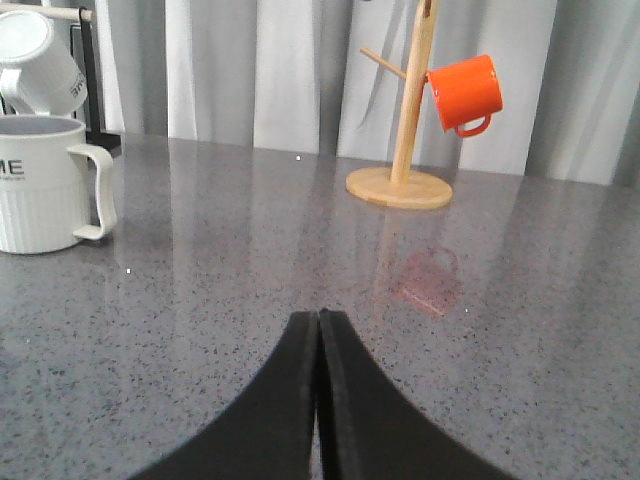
From the camera's viewpoint, the farther of pixel (123, 362) and pixel (446, 180) is pixel (446, 180).
The depth of pixel (32, 276) is 0.363 metres.
Going straight from pixel (446, 180) to pixel (627, 260) covers 0.250 metres.
distance from pixel (510, 428) to pixel (123, 362) is roughly 0.215 metres
The camera's distance to pixel (627, 260) is greater than its distance to pixel (510, 428) by 0.220 metres.
